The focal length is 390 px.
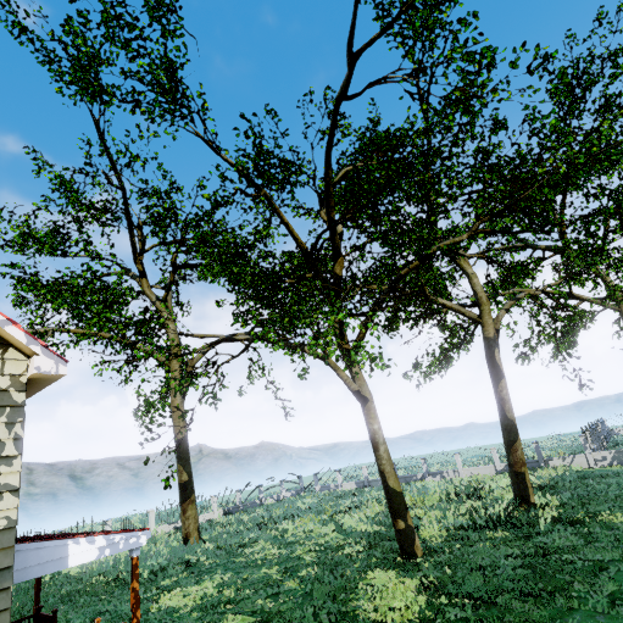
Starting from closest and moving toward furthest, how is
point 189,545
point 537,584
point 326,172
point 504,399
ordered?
point 537,584 → point 326,172 → point 504,399 → point 189,545

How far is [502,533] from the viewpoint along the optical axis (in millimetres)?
15105

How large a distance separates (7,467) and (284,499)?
39829mm

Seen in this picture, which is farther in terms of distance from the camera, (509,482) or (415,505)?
(509,482)

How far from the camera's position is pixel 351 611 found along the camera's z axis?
34.6 feet

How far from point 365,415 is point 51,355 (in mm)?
12526

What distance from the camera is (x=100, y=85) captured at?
43.6ft

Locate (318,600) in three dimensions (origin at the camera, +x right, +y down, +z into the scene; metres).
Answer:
(0.21, 8.83, 11.76)

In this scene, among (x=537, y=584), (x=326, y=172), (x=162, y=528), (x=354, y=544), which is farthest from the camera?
(x=162, y=528)

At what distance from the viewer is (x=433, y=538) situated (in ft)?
52.1

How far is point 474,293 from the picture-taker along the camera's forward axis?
22620 millimetres

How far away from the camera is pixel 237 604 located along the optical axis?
1265cm

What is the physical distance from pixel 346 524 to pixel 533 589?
13.2 metres

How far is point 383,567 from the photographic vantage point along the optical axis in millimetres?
13469

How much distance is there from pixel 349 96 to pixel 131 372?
13.7m

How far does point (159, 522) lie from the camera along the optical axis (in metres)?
39.4

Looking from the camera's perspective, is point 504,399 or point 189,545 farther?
point 189,545

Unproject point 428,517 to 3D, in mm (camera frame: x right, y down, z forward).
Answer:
(5997, 10619, 20025)

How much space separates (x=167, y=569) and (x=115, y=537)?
13.5m

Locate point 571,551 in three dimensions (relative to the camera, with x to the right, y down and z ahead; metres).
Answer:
(7.82, 7.25, 11.81)

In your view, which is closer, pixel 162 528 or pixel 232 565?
pixel 232 565

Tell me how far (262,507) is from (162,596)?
2224cm

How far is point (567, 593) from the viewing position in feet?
31.2
